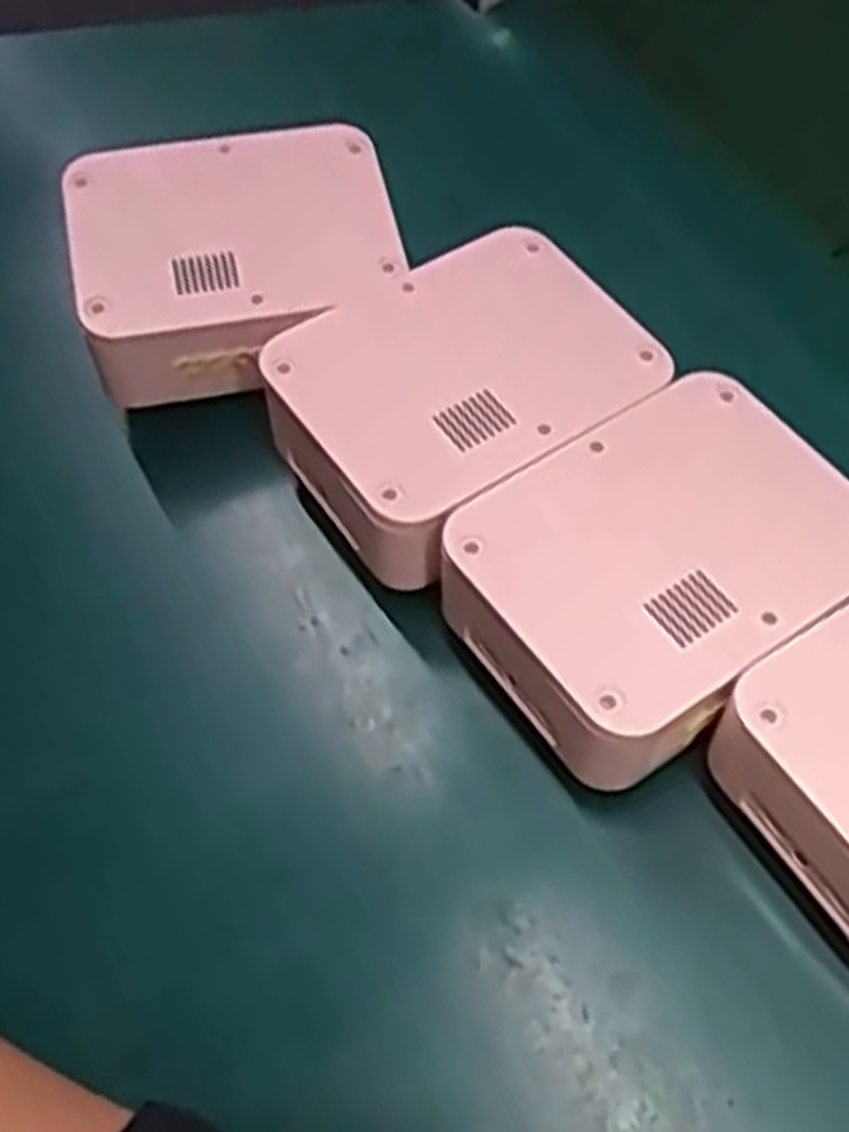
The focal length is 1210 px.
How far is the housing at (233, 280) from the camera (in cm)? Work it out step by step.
Edge pixels: (72, 287), (400, 239)
Real size: about 13.5 cm
Size in pixels = sqrt((400 - 72)^2 + (287 - 239)^2) = 331 px
Distance = focal length * real size / size in pixels = 1210 * 13.5 / 331 = 49.4 cm
